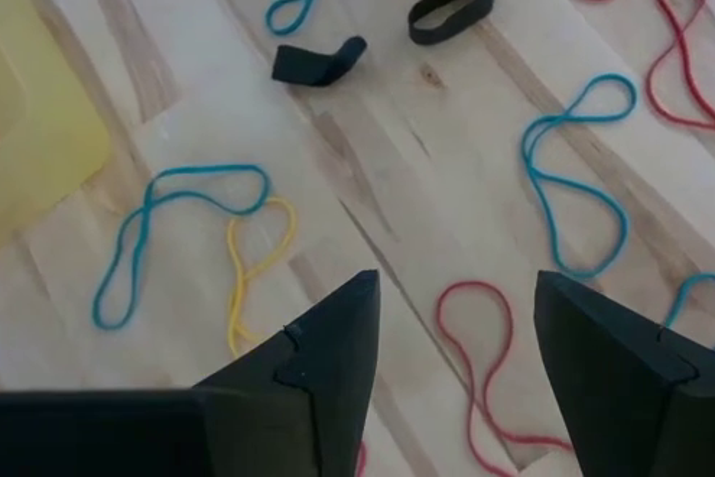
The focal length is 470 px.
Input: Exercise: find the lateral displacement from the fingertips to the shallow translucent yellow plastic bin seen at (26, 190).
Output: 23.9 cm to the left.
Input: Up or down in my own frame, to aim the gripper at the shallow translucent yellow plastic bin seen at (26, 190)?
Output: Down.
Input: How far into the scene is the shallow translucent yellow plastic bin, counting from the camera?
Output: 26.9 cm.
